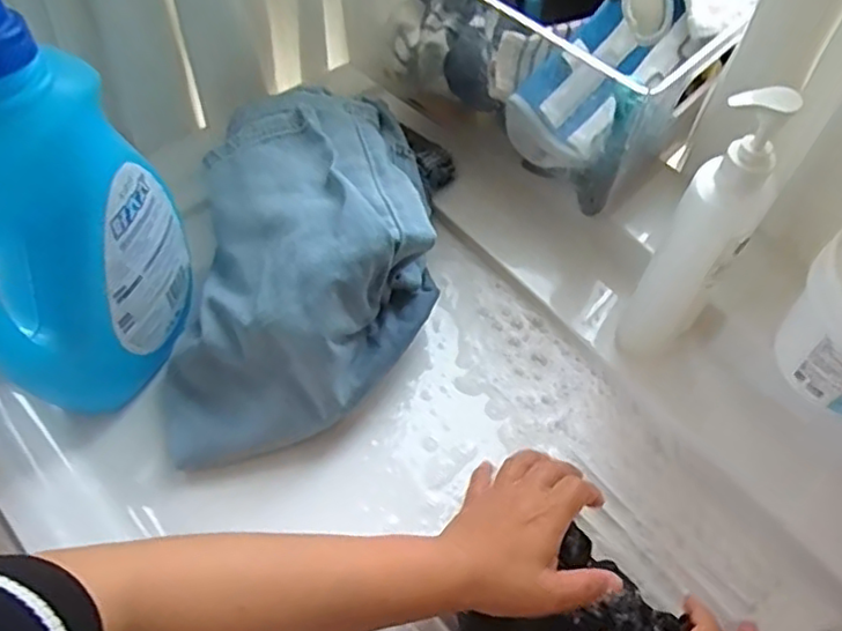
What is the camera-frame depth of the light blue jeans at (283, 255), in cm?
60.2
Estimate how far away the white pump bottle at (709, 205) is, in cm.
52.4
